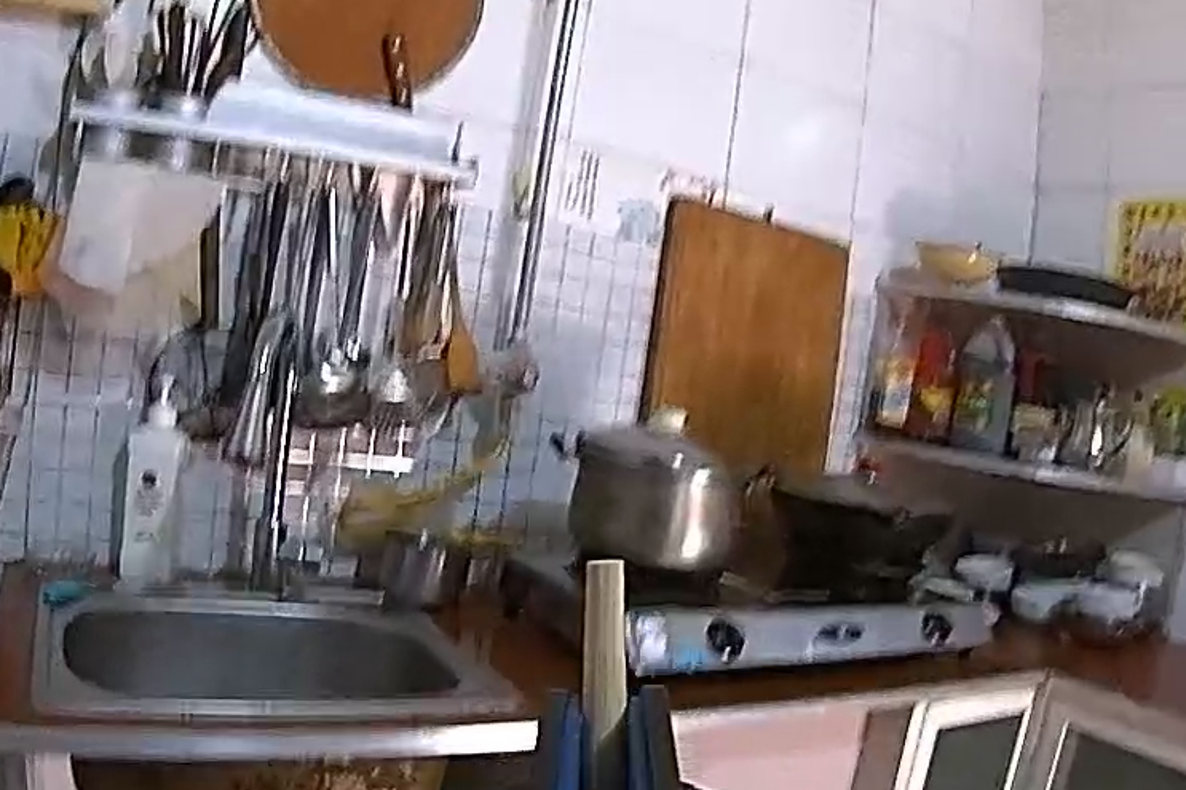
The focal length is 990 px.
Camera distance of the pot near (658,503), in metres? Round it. 1.28 m
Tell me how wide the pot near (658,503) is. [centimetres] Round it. 22 cm
